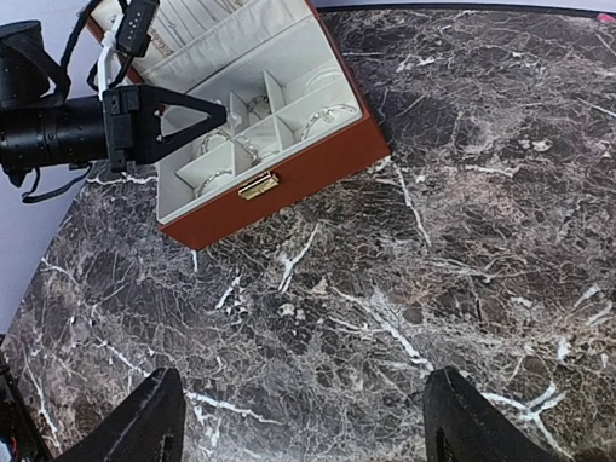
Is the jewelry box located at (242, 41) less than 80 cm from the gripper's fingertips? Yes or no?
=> yes
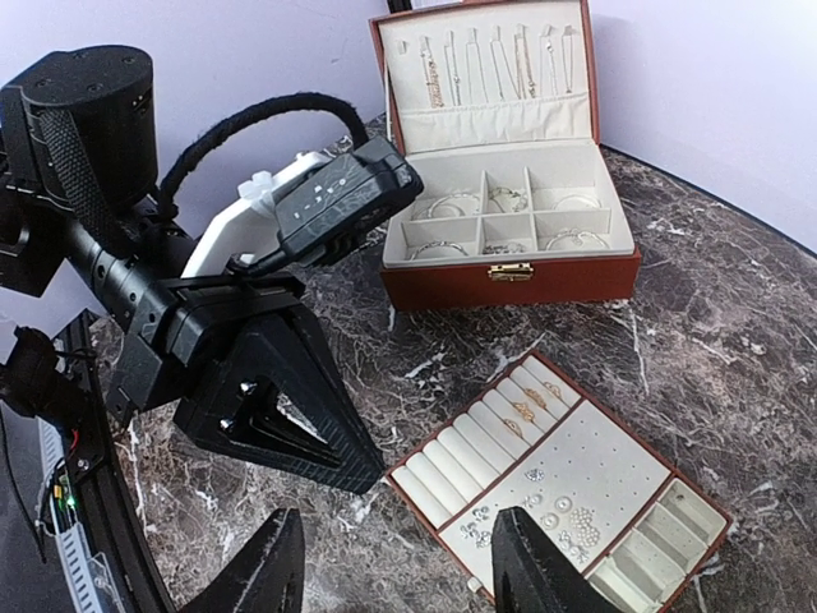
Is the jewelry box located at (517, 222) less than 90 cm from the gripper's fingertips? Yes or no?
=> yes
